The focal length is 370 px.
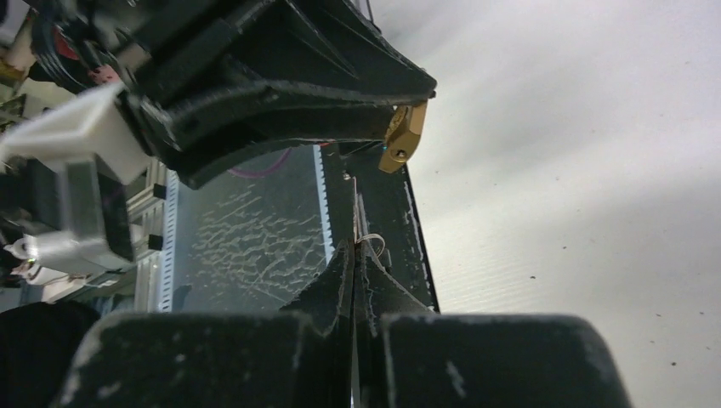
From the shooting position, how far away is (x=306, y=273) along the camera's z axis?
479 mm

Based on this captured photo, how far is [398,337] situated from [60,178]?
0.147 meters

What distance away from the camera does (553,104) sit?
0.365 m

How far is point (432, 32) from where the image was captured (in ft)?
1.558

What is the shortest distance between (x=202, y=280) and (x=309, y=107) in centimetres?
51.8

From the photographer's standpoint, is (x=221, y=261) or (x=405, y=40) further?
(x=221, y=261)

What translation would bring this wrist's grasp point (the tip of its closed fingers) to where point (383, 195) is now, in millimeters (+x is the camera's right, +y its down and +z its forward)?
(31, -29, 296)

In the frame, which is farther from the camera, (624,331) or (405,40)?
(405,40)

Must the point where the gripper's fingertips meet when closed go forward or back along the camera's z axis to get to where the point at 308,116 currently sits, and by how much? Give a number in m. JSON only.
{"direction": "forward", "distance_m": 0.031}

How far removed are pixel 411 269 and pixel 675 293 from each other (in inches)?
8.77

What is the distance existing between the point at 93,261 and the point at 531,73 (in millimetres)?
410

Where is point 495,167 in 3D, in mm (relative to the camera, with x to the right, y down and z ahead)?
(142, -39, 381)

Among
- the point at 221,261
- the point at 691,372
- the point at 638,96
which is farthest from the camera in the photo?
the point at 221,261

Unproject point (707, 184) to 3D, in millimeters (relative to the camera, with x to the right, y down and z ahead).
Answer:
(272, -17, 284)

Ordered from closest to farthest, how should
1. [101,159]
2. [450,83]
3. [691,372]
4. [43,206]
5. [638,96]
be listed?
[43,206]
[101,159]
[691,372]
[638,96]
[450,83]

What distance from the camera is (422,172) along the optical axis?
42.9 centimetres

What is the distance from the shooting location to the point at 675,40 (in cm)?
32.1

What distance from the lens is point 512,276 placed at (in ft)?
1.132

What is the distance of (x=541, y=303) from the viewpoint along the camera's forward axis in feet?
1.069

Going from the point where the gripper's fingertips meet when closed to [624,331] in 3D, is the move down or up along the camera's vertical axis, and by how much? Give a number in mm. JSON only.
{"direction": "down", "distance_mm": 84}

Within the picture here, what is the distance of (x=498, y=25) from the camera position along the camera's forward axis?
0.423 metres

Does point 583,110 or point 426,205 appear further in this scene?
point 426,205

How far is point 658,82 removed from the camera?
0.320 meters

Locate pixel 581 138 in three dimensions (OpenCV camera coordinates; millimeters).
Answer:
(210, -62, 343)

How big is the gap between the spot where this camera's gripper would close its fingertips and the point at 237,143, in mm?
79

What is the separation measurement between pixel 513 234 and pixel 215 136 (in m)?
0.291

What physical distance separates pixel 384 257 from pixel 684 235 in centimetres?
26.6
